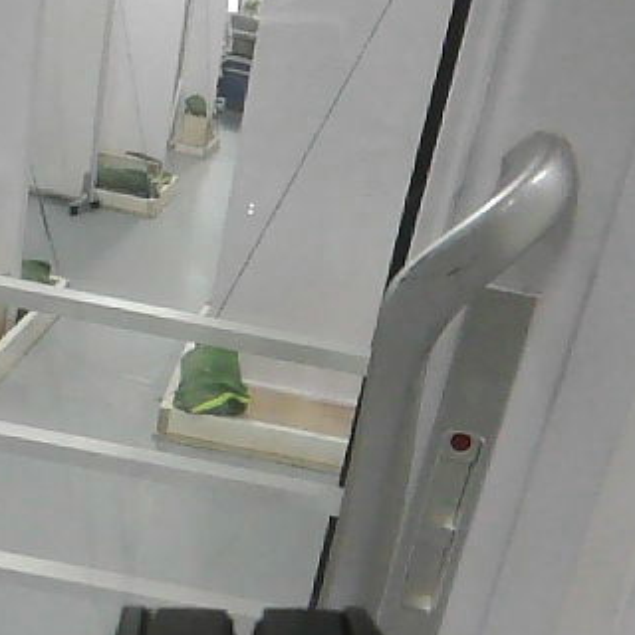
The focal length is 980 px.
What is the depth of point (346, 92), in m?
0.408
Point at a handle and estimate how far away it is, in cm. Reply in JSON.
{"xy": [465, 292], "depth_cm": 35.0}
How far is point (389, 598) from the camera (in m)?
0.444
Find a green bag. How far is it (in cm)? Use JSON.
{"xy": [215, 387], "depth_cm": 43.1}
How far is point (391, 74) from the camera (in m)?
0.400
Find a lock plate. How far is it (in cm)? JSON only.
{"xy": [453, 512], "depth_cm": 42.6}
